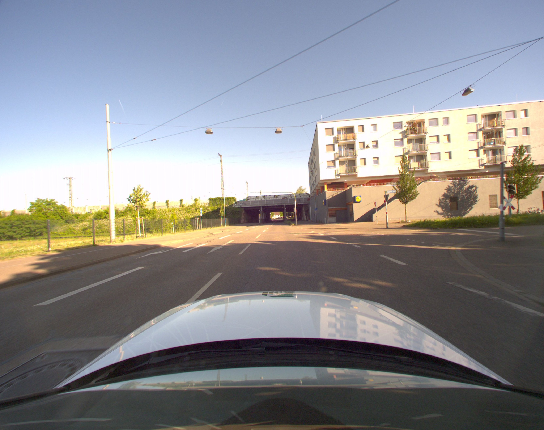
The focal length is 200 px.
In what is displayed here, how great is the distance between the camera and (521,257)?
19.9 feet

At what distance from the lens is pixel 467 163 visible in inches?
1285

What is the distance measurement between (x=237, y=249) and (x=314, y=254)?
3.95 meters

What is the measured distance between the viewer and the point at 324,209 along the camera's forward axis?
36.8 metres

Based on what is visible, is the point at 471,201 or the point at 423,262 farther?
the point at 471,201

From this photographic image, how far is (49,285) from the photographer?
5.98 metres

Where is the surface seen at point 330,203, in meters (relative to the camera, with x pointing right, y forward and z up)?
(9.81, 36.43, 1.81)

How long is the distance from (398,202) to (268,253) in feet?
94.2

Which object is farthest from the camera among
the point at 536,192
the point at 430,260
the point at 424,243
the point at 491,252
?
the point at 536,192

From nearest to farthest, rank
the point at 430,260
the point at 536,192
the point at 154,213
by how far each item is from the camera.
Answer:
the point at 430,260 < the point at 536,192 < the point at 154,213

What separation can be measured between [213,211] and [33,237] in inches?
1960

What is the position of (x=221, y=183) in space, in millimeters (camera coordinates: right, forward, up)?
(-18557, 68906, 10180)

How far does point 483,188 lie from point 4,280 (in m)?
45.8

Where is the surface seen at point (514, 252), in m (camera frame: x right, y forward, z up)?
(8.04, 6.87, -1.27)

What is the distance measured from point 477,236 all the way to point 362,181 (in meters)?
28.1

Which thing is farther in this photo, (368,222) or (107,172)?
(368,222)

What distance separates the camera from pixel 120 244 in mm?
14818

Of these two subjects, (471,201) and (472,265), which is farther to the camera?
(471,201)

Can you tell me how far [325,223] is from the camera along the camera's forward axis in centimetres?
3405

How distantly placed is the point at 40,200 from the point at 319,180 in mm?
83359

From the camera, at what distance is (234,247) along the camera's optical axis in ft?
34.6

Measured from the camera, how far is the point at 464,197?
3000cm

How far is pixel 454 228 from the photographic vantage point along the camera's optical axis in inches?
610
